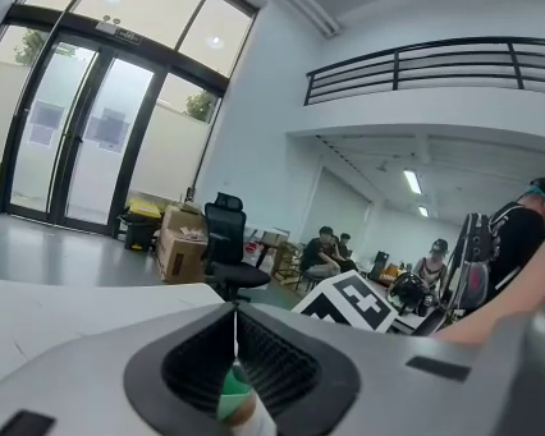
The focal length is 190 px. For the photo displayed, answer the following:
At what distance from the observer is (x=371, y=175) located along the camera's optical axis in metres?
4.759

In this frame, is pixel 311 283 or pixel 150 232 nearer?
pixel 150 232

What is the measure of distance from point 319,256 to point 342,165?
2367 millimetres

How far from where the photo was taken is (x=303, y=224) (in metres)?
4.074

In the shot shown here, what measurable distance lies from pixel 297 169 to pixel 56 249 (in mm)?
3768

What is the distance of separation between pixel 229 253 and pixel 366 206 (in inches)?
208.62

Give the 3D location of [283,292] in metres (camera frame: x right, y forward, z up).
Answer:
(0.194, 3.003, -1.175)

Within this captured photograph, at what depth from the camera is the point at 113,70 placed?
5.020 feet

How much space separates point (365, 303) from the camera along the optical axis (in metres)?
0.159

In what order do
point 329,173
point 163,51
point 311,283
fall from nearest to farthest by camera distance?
point 163,51 → point 311,283 → point 329,173

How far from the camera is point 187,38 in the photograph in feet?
6.478

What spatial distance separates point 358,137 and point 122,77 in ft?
12.121

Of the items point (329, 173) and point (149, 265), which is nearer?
point (149, 265)

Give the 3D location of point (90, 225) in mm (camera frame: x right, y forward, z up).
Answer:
(-2337, 1827, -128)

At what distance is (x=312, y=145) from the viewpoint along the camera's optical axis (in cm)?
371.7

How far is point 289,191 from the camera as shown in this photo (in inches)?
141.62

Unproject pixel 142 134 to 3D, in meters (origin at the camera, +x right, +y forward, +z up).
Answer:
(-1.653, 2.014, 1.096)

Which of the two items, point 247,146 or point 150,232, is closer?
point 150,232

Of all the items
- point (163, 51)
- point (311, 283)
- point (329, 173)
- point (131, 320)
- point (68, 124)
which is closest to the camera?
point (131, 320)

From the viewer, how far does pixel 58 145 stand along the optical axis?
1.338 m

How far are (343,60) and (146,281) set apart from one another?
13.637ft

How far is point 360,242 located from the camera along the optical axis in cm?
617.9

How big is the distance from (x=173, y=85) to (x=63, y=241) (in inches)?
98.26
